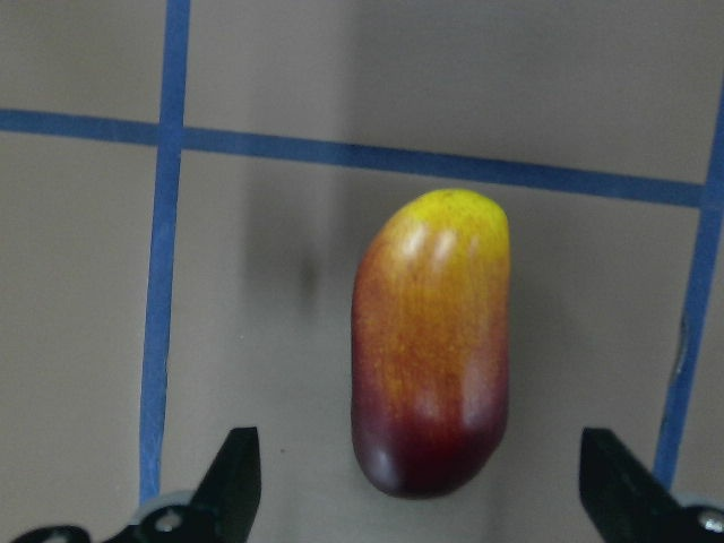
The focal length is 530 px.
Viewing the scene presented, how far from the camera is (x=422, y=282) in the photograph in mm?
174

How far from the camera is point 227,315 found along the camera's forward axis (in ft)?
0.761

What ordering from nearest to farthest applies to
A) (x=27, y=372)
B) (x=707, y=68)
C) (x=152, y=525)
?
(x=152, y=525) → (x=707, y=68) → (x=27, y=372)

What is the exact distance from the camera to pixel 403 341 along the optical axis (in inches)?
6.97

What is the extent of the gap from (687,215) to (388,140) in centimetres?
12.7

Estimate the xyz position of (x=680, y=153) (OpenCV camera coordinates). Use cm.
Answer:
(12.8, -4.8, 21.8)

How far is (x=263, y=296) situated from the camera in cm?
23.1

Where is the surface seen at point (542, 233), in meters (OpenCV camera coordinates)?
(0.073, -0.015, 0.225)

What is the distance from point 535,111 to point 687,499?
0.178 m

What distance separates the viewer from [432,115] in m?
0.216

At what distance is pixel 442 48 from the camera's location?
212 millimetres

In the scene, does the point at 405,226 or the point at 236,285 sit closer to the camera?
the point at 405,226

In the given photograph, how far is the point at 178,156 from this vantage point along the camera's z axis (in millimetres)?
221

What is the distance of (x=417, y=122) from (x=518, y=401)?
0.129 metres

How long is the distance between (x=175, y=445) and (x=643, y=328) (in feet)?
0.713

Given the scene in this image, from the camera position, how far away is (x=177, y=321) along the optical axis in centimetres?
23.3

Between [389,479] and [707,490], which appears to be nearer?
[389,479]

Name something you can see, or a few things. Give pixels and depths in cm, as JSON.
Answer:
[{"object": "mango", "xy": [432, 346], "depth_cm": 17.6}]
